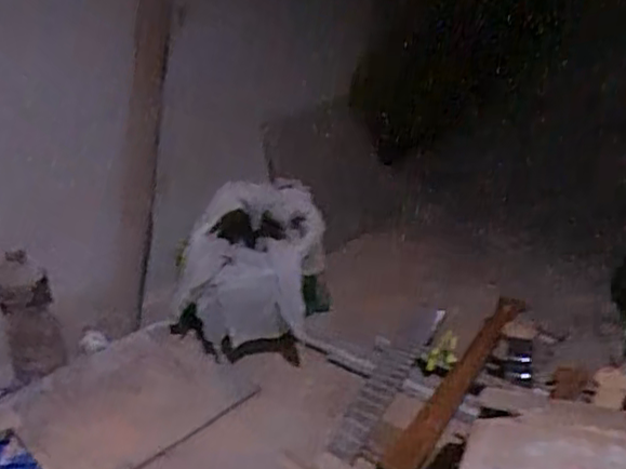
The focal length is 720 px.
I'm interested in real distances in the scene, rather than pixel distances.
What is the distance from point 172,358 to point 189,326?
0.307 feet

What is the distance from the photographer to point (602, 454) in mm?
801

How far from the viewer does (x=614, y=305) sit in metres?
1.504

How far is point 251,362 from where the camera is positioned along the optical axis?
4.681 feet

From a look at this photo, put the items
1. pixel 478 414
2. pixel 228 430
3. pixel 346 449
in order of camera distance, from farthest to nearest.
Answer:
pixel 228 430
pixel 346 449
pixel 478 414

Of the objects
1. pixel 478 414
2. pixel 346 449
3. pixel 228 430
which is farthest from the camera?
pixel 228 430

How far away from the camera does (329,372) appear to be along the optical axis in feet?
4.873

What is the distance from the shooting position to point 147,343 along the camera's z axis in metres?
1.478

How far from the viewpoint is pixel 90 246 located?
1.427m

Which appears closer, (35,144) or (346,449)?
(346,449)

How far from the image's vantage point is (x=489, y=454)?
801 mm

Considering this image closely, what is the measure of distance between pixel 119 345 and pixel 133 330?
46 millimetres

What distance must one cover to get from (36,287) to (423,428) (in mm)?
742

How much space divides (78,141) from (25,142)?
0.366 feet

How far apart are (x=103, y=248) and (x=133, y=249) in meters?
0.061

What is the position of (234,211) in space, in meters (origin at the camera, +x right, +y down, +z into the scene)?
(-0.157, -0.046, 1.433)

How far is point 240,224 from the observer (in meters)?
1.447

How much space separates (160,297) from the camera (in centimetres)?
149.3

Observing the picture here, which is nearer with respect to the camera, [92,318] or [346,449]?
[346,449]

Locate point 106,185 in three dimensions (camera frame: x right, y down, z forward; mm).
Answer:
(-403, -96, 1396)

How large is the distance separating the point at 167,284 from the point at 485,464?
864 millimetres

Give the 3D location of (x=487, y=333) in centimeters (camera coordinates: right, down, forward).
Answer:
(33.4, 19.0, 140.8)
